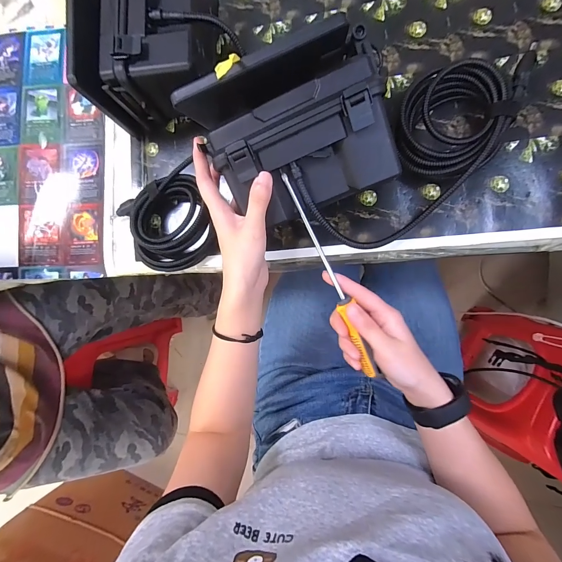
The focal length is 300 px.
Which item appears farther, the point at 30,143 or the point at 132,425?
the point at 132,425

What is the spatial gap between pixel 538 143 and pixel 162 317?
0.877 metres

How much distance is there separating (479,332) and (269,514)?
84.0cm

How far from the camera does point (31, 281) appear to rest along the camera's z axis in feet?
1.457

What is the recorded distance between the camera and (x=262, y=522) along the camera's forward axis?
235mm

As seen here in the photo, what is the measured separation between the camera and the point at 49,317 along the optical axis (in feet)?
2.043

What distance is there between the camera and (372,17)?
384 mm

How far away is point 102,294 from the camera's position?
67.6cm

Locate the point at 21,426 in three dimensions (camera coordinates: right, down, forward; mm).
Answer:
(-483, 272, 561)

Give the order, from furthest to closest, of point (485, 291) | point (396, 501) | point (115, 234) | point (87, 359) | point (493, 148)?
1. point (485, 291)
2. point (87, 359)
3. point (115, 234)
4. point (493, 148)
5. point (396, 501)

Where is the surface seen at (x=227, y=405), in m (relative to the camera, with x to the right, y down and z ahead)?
(-0.063, 0.147, 0.355)

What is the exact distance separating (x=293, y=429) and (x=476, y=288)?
2.807 ft

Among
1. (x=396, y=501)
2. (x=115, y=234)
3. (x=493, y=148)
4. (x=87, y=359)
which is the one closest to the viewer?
(x=396, y=501)

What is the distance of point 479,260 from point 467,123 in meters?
0.748

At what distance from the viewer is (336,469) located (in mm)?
284

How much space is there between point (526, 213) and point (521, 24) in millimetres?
225

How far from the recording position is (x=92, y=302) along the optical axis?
0.668 metres

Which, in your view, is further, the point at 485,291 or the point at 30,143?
the point at 485,291

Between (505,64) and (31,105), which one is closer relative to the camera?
(505,64)

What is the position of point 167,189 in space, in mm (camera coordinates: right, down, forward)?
(-149, -120, 394)

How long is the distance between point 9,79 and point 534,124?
71.8 cm

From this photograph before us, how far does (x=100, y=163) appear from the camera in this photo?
1.449ft

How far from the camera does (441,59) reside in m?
0.365
